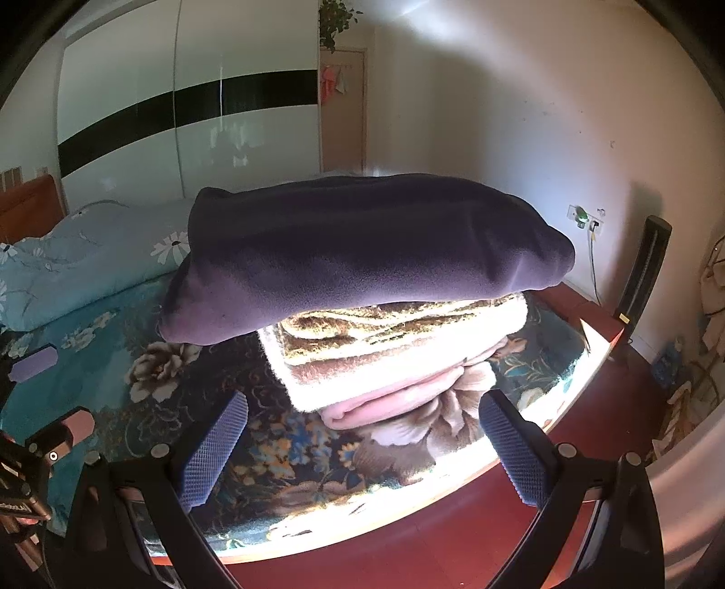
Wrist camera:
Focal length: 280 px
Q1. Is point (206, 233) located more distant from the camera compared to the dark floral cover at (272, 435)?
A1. No

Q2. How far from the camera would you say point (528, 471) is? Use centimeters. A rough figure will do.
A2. The camera is 7 centimeters from point (528, 471).

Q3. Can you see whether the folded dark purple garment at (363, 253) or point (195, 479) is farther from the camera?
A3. The folded dark purple garment at (363, 253), I'd say.

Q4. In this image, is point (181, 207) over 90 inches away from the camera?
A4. No

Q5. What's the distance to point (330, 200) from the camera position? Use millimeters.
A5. The camera is 257 millimeters from point (330, 200).

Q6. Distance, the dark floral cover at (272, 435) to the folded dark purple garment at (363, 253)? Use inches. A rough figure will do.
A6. That's roughly 10 inches.

